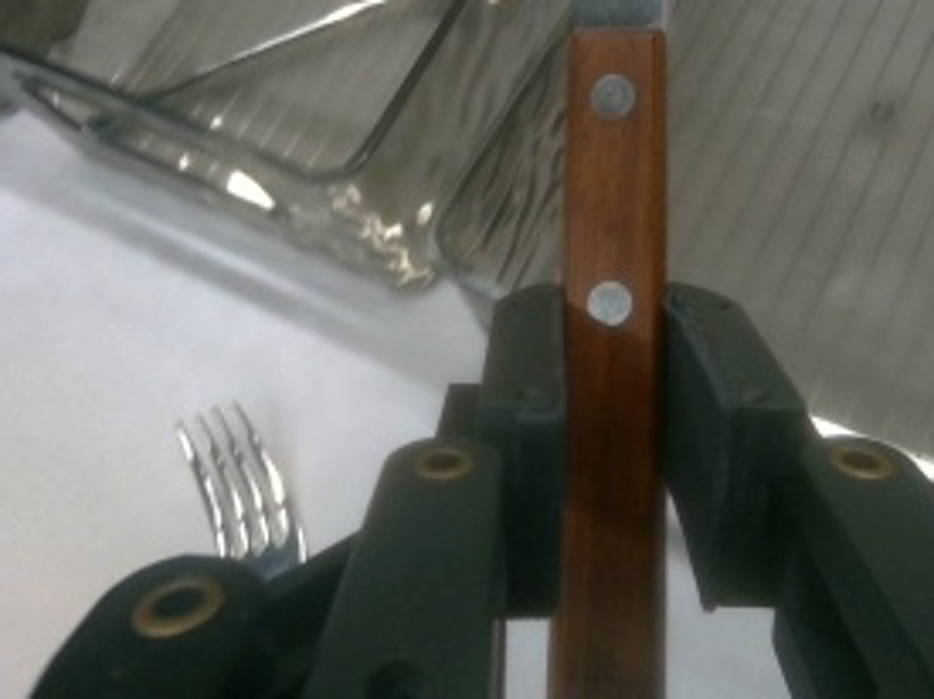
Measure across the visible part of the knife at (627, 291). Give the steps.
Actual size: about 1.1 cm
Opposite edges: (564, 291), (662, 292)
Size in pixels = sqrt((662 - 564)^2 + (292 - 291)^2) = 98 px
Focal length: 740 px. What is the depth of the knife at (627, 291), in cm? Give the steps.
Distance from the camera = focal length * actual size / size in pixels = 740 * 1.1 / 98 = 8.3 cm
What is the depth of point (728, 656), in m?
0.19
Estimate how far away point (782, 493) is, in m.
0.07
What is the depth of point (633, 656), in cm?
8.1
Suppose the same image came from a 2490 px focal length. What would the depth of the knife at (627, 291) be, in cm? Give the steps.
Distance from the camera = focal length * actual size / size in pixels = 2490 * 1.1 / 98 = 27.9 cm
